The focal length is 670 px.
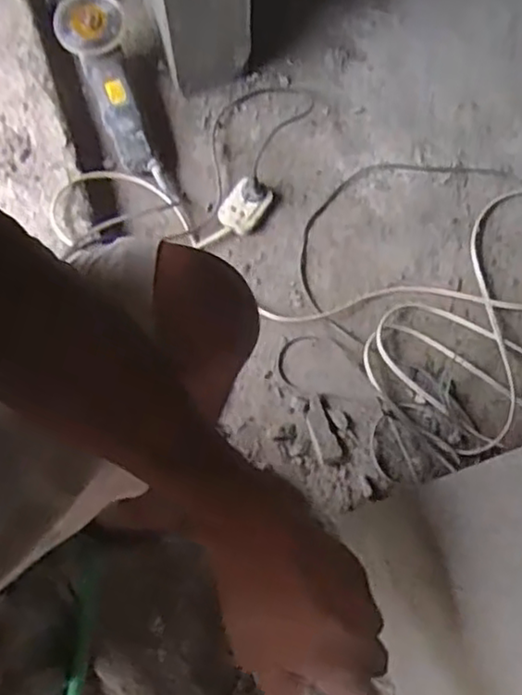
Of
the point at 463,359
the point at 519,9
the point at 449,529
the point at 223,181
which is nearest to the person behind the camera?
the point at 449,529

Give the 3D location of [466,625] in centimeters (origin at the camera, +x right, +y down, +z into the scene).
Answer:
(13.7, 18.5, 43.9)

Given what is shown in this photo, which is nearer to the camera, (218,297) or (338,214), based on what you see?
(218,297)

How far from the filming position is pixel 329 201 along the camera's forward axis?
3.422 ft

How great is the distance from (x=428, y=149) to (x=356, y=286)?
0.25 m

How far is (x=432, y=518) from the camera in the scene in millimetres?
430

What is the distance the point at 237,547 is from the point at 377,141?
83.1cm

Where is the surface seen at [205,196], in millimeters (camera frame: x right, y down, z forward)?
(-87, -239, 1078)

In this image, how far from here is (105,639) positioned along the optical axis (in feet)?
2.61

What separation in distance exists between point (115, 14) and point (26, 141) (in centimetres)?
23.6

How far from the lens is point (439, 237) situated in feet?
3.36

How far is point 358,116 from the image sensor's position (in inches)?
41.64

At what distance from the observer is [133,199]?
1.03 metres

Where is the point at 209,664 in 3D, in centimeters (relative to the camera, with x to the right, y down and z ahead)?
(-6.3, 38.6, 80.6)

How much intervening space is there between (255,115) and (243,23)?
0.440ft

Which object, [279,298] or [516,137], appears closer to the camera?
[279,298]

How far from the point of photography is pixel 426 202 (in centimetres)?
102.9

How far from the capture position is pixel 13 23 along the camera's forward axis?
1082 millimetres

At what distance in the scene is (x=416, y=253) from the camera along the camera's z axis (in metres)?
1.01

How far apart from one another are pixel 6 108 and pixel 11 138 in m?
0.05

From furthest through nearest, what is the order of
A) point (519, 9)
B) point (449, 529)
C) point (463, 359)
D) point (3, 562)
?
point (519, 9) > point (463, 359) > point (3, 562) > point (449, 529)

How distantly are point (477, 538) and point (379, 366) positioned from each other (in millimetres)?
599
